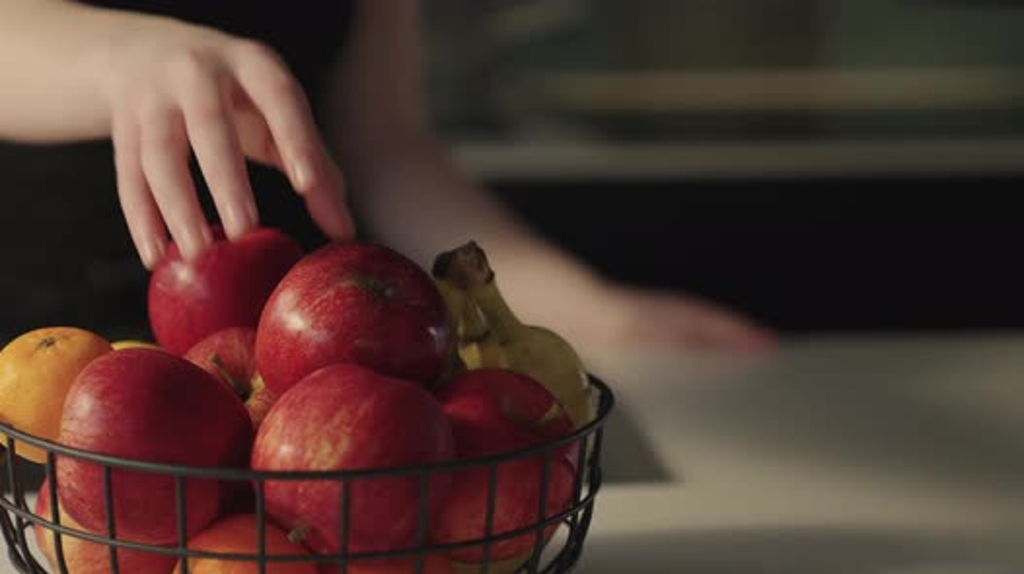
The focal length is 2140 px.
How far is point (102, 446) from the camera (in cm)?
83.2
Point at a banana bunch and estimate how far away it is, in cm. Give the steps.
Pixel: (507, 333)
Endpoints: (435, 261), (592, 417)
Size in pixels = √((592 - 435)² + (417 - 261)²) = 221 px
Physical size ≈ 10.1 cm
Distance from the camera = focal length × physical size / size in pixels = 2140 × 10.1 / 221 = 97.8 cm
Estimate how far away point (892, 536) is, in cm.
108.3
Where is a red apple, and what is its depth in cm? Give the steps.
Pixel: (353, 442)
Endpoints: (252, 464), (452, 450)
Size in pixels = √((452 - 252)² + (464 - 450)²) = 200 px
Physical size ≈ 7.7 cm
Distance from the camera = focal length × physical size / size in pixels = 2140 × 7.7 / 200 = 82.4 cm
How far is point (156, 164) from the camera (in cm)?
94.4
